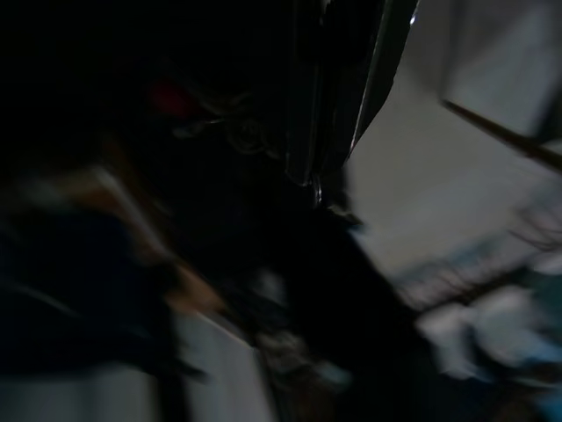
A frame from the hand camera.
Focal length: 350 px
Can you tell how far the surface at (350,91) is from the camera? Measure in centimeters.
7.0 cm
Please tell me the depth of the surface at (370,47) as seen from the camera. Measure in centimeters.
6.4 cm
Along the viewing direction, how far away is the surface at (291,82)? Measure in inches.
2.7 in
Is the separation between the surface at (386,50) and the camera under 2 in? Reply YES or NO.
NO
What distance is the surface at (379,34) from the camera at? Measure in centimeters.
6.3 cm
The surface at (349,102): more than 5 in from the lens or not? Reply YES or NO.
NO
